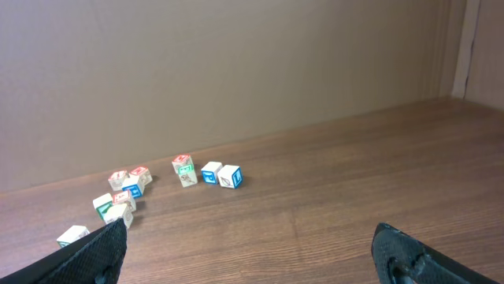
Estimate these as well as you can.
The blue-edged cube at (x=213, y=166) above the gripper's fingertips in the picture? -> Yes.
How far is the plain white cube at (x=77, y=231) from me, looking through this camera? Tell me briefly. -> The depth is 15.2 inches.
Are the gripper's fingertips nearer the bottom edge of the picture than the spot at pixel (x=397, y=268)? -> No.
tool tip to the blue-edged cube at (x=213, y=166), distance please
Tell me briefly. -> About 15.7 inches straight-line.
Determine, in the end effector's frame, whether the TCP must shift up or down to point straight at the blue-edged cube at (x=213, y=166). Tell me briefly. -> You'd move down.
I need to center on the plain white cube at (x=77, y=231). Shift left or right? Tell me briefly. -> Left, no doubt.
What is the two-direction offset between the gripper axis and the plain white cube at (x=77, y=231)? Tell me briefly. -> Shift 10.4 inches left and 8.4 inches down.
